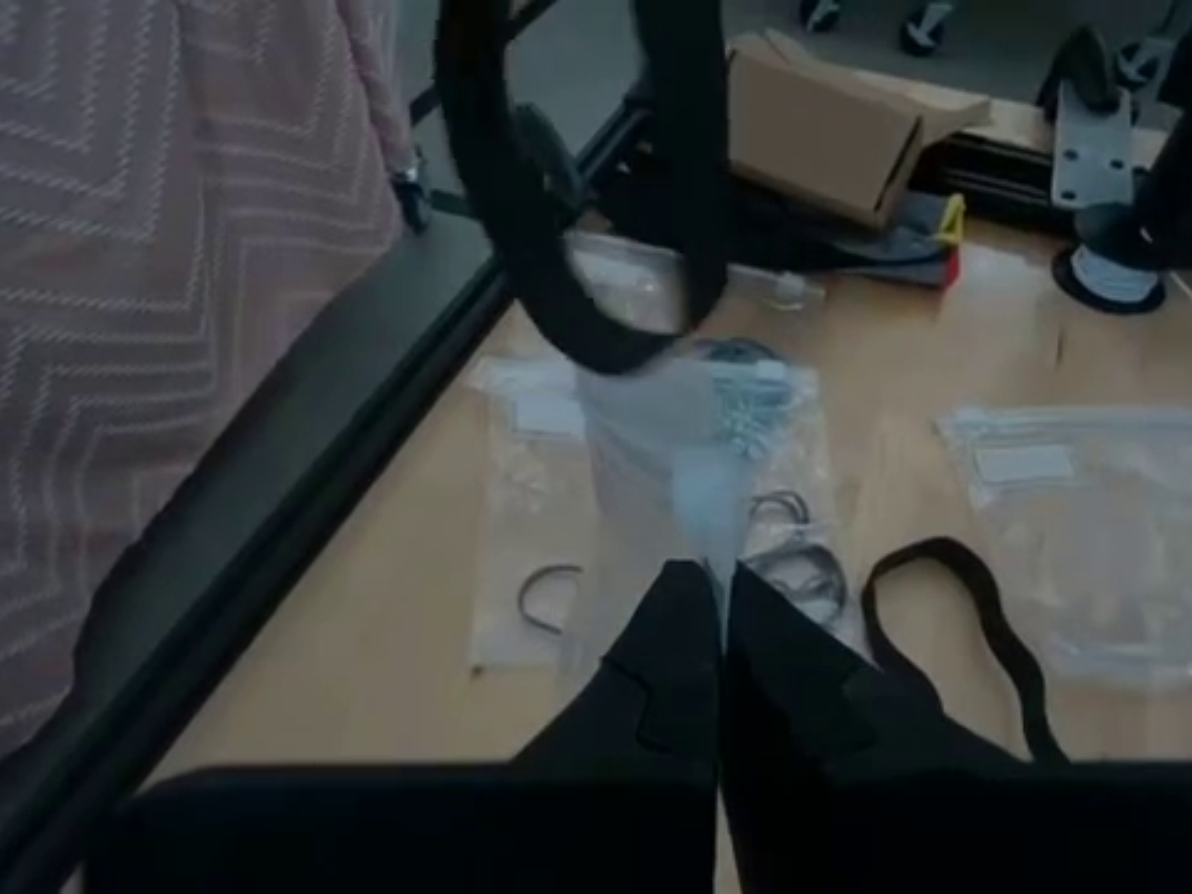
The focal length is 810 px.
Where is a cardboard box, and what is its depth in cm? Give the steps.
Pixel: (835, 135)
Opposite edges: (819, 208), (860, 80)
Size in the image = √((860 − 819)² + (208 − 80)²) = 134 px
Actual size ≈ 6.6 cm
Distance = focal length × actual size / size in the image = 810 × 6.6 / 134 = 39.9 cm
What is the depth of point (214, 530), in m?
1.154
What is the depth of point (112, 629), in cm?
104.7
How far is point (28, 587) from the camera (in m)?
0.901
